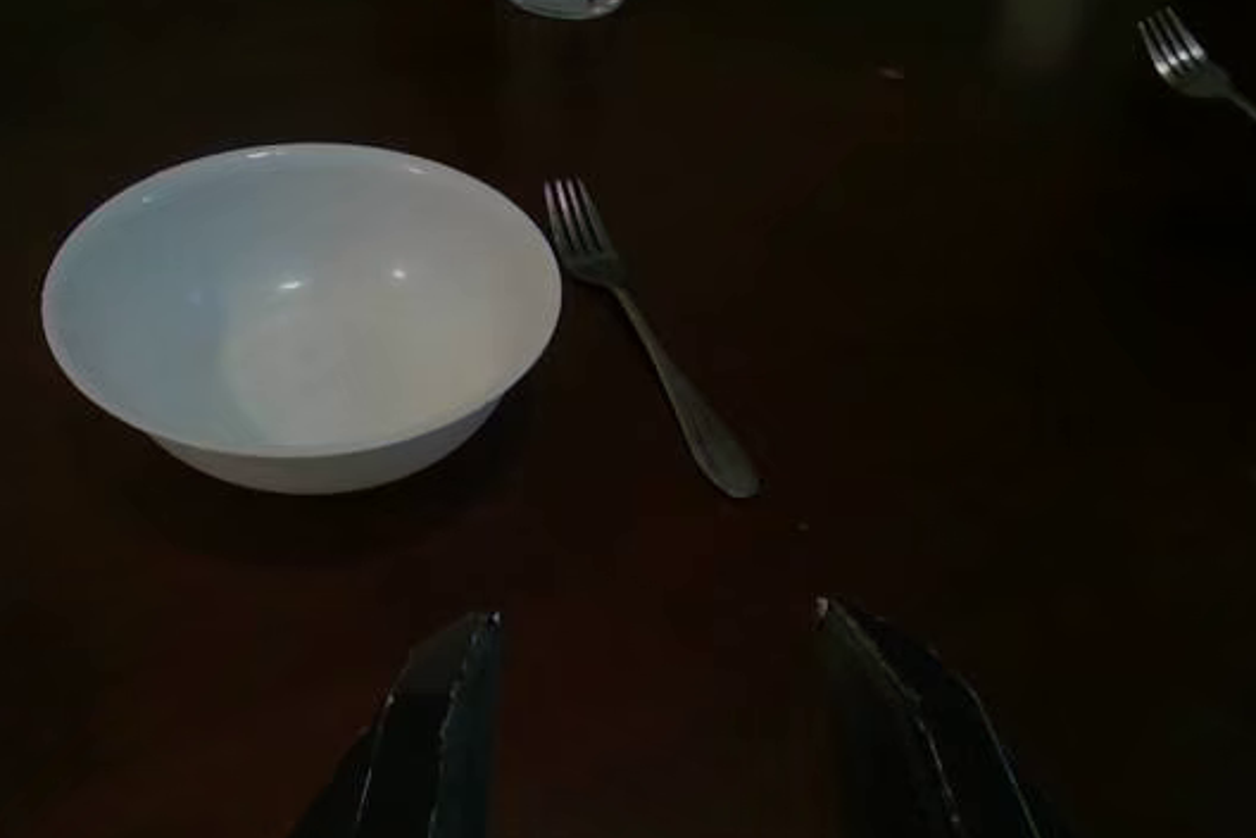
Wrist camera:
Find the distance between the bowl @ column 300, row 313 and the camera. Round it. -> Approx. 33 cm.
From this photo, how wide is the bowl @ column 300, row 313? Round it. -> Approx. 14 cm.
